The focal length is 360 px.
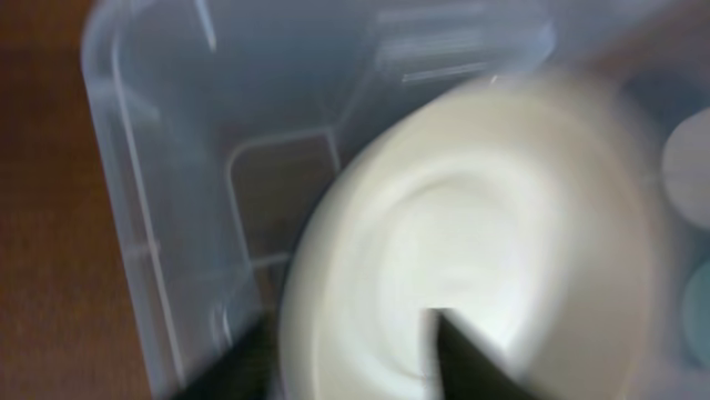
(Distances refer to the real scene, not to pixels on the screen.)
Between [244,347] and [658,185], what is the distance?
36.3 centimetres

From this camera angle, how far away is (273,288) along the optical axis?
0.749 ft

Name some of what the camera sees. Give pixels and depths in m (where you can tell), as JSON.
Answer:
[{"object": "cream plate", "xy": [499, 211]}, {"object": "container", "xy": [178, 145], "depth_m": 0.226}]

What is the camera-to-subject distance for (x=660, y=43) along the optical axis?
321 millimetres

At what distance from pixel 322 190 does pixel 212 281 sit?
8.9 cm

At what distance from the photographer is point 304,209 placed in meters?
0.235

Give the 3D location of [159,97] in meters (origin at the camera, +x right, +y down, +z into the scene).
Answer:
(-0.125, -0.066, 0.227)

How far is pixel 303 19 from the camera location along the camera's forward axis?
25.1cm

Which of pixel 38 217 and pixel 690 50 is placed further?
pixel 690 50

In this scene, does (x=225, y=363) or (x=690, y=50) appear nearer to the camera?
(x=225, y=363)

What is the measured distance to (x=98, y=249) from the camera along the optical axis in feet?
0.692

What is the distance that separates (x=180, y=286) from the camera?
21.8 centimetres

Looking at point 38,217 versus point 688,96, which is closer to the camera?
point 38,217

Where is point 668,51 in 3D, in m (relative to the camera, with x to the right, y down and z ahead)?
(0.281, -0.134, 0.321)

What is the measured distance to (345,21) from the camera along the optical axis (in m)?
0.257

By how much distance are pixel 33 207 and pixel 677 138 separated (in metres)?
0.483

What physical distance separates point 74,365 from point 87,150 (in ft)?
0.407

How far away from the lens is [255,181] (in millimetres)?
231
